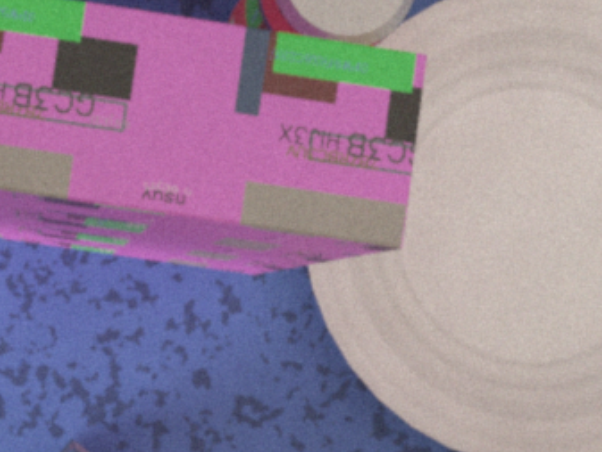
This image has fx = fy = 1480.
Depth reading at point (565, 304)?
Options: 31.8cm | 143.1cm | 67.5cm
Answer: 67.5cm
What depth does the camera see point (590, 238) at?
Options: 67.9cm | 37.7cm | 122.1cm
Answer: 67.9cm
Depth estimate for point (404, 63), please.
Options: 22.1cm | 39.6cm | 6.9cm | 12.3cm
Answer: 39.6cm
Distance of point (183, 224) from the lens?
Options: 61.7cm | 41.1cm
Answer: 41.1cm
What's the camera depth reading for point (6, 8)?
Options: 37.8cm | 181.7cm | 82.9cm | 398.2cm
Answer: 37.8cm
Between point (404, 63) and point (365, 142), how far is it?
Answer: 2.4cm
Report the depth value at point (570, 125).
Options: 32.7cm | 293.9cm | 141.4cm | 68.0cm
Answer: 68.0cm
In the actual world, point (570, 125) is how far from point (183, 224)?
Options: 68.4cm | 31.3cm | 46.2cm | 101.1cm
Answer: 31.3cm
